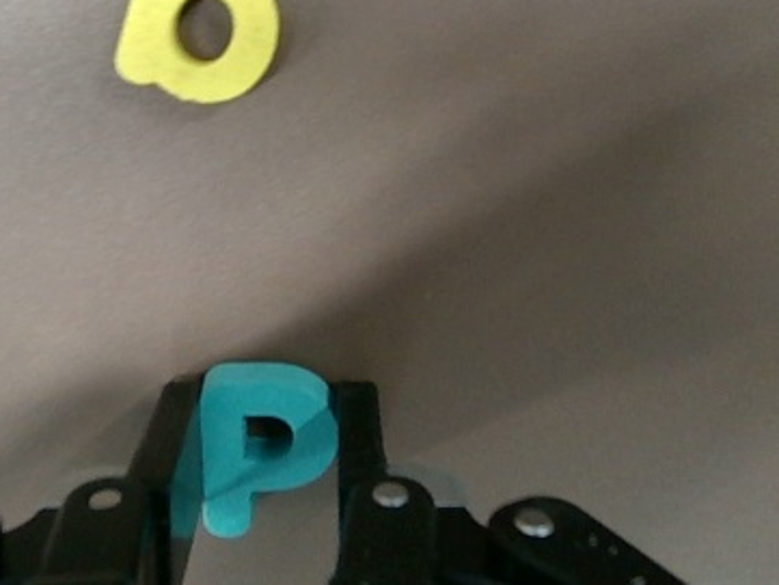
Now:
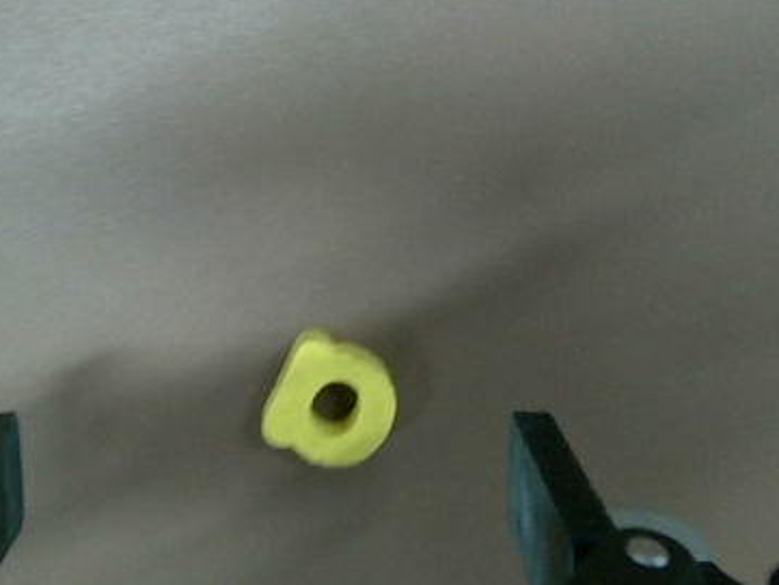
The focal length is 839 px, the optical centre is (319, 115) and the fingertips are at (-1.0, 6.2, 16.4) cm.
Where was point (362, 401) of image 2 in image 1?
[237, 19]
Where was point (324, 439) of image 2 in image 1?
[193, 69]
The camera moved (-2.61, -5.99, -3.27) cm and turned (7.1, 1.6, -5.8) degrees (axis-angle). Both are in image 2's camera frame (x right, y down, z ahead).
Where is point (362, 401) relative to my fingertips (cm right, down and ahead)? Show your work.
In image 1: (237, 19)
Lens distortion: small
Without the rotation = (237, 19) rotated by (-7.1, -1.6, 5.8) degrees = (219, 114)
Parallax in y = 114 − 401 = -287 px
Pixels from centre = 114 − 115 = -1 px
Depth = (focal length × move down − pixels from centre × move ahead) / parallax = (839 × (-5.99) − (-1) × (-3.27)) / (-287) = (-5025.61 − 3.27) / (-287) = -5028.88 / (-287) = 17.5 cm
Right of the camera = (x − centre x) × depth / focal length = (362 − 319) × 17.5 / 839 = 0.9 cm
Down from the camera = (y − centre y) × depth / focal length = (401 − 115) × 17.5 / 839 = 6.0 cm
Offset = (right, down, depth) − fingertips = (0.9, 6.0, 17.5) − (-1.0, 6.2, 16.4) = (1.9, -0.2, 1.1) cm
Between the fingers? maybe
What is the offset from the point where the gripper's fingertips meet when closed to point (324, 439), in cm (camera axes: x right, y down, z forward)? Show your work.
In image 1: (193, 69)
Lens distortion: small
Without the rotation = (193, 69) rotated by (-7.1, -1.6, 5.8) degrees = (169, 159)
Parallax in y = 159 − 439 = -280 px
Pixels from centre = 159 − 115 = 44 px
Depth = (focal length × move down − pixels from centre × move ahead) / parallax = (839 × (-5.99) − 44 × (-3.27)) / (-280) = (-5025.61 − (-143.88)) / (-280) = -4881.73 / (-280) = 17.4 cm
Right of the camera = (x − centre x) × depth / focal length = (324 − 319) × 17.4 / 839 = 0.1 cm
Down from the camera = (y − centre y) × depth / focal length = (439 − 115) × 17.4 / 839 = 6.7 cm
Offset = (right, down, depth) − fingertips = (0.1, 6.7, 17.4) − (-1.0, 6.2, 16.4) = (1.1, 0.5, 1.0) cm
Between the fingers? maybe
